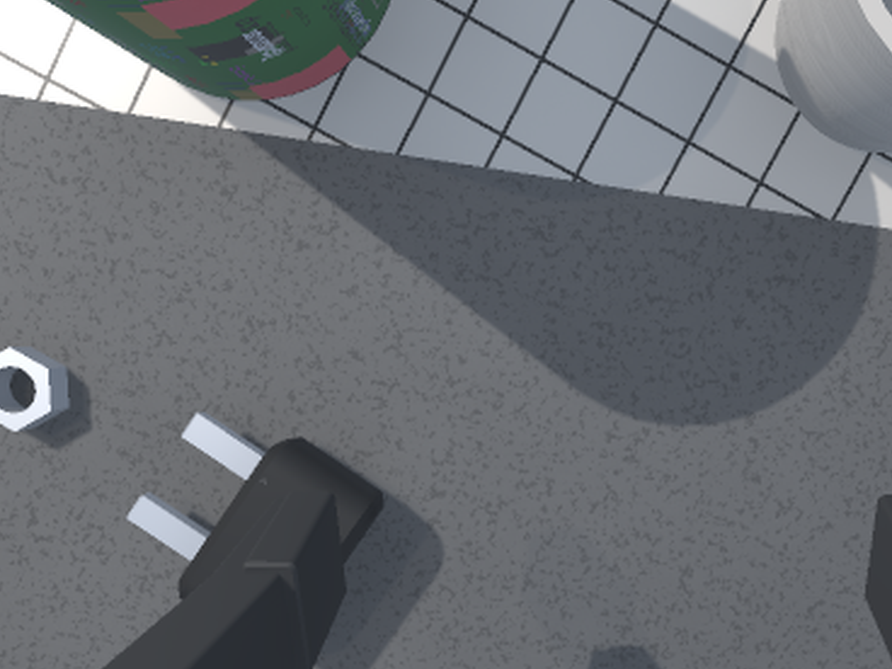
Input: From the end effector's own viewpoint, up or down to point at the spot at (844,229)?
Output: up
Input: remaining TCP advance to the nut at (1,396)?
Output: 6.2cm
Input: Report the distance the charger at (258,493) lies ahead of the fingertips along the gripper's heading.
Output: 4.2cm
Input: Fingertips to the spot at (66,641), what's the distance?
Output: 14.6cm
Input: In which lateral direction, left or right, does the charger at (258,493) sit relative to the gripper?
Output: left
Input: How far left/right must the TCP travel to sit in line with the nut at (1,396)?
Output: left: 13.4cm
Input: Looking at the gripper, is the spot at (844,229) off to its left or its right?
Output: right
